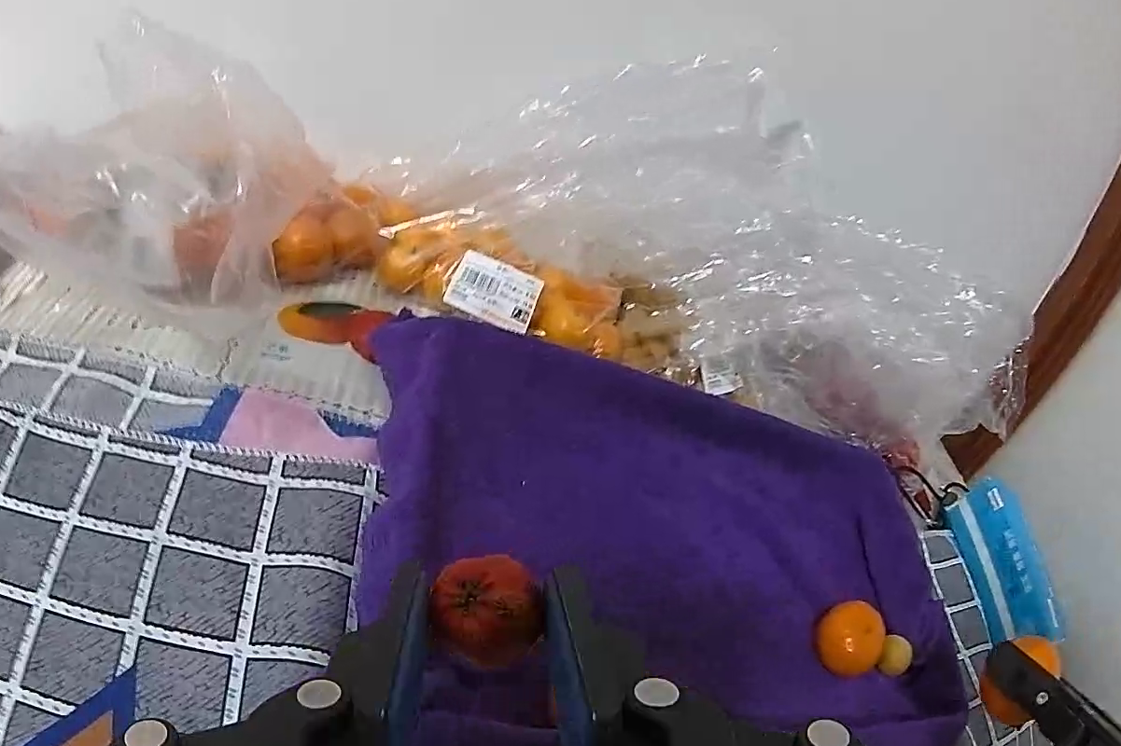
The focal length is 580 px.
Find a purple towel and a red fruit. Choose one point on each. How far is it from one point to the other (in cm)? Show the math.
Purple towel: at (633, 482), depth ≈ 29.9 cm
Red fruit: at (485, 608), depth ≈ 10.9 cm
Gap in the image plane ≈ 8.0 cm
Depth gap = 29.9 − 10.9 = 19.0 cm
Straight-line distance = √(gap in the image plane² + depth gap²) = √(8.0² + 19.0²) = 20.6 cm
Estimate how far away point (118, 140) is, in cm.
18.0
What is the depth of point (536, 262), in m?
0.345
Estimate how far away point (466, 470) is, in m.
0.255
